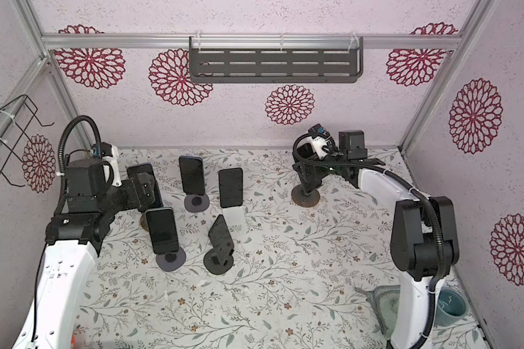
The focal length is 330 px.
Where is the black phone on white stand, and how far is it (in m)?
(229, 177), 0.960 m
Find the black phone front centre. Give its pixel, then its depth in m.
(223, 243), 1.026 m
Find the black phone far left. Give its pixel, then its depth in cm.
(157, 197), 97.7 cm
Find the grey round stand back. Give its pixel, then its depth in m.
(196, 204), 1.084 m
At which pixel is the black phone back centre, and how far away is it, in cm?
(192, 172), 97.9 cm
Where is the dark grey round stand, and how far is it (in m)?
(217, 261), 0.885 m
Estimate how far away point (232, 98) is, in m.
1.131
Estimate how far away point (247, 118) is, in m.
1.191
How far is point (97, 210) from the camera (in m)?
0.574
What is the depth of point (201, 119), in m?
1.192
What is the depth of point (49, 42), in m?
0.942
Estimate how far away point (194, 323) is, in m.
0.844
